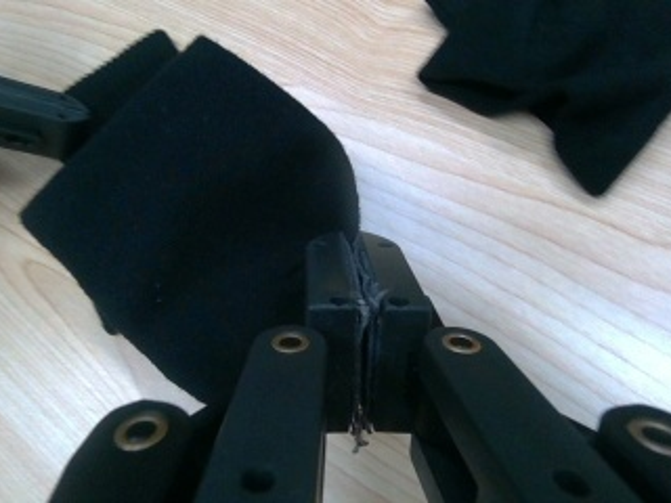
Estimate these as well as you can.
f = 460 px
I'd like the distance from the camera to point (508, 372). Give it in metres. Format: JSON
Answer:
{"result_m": 0.066}
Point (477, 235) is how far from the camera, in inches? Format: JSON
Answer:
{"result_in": 6.6}
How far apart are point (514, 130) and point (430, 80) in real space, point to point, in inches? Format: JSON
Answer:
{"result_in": 1.5}
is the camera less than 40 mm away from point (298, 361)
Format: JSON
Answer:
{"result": false}
